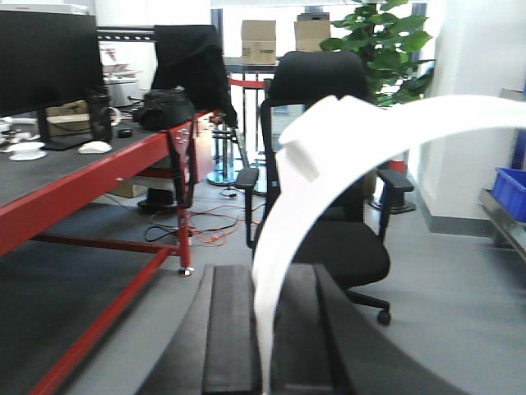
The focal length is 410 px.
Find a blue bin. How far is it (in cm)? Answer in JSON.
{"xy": [508, 192], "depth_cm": 189.2}
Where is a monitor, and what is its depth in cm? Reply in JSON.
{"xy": [50, 55], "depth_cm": 142.7}
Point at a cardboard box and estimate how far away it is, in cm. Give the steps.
Position in the image: (258, 33)
Edge pixels: (242, 42), (275, 42)
Size in the image = 275 - 242 = 33 px
Physical size ≈ 23.2 cm
Depth = focal length · physical size / size in the image = 410 · 23.2 / 33 = 288.2 cm
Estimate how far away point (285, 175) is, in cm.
12.4
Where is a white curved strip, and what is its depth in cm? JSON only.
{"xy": [346, 136], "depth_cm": 10.2}
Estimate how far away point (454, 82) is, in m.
2.108
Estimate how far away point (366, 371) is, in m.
0.065
